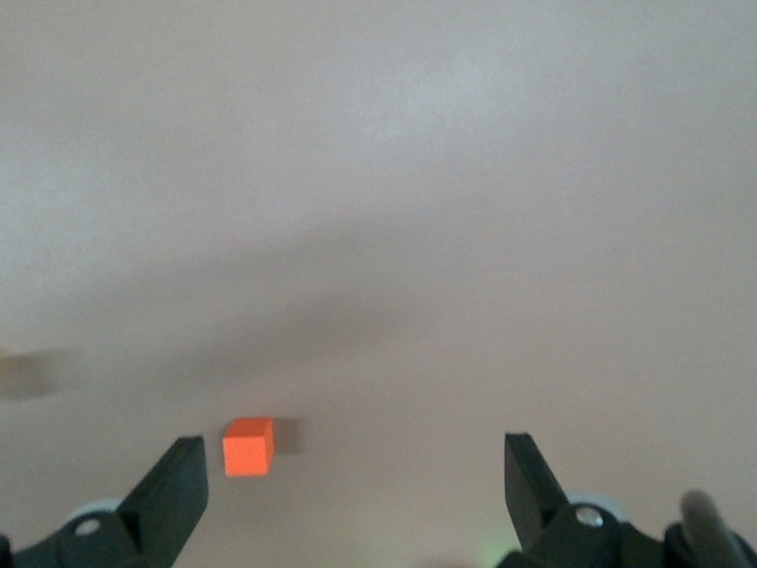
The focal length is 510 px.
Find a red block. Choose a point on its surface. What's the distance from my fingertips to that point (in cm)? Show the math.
Where the fingertips would meet: pixel (355, 442), depth ≈ 16.4 cm
Red block: pixel (249, 436), depth ≈ 60.7 cm
Forward = object depth - fingertip depth = 60.7 - 16.4 = 44.3 cm
Right of the fingertips ≈ -15.6 cm
Down from the fingertips ≈ 15.4 cm
Total distance = sqrt(forward^2 + right^2 + down^2) = sqrt(44.3^2 + (-15.6)^2 + 15.4^2) = 49.4 cm
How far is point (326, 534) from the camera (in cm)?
68.4
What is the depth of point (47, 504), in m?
0.660
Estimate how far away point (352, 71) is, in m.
0.572
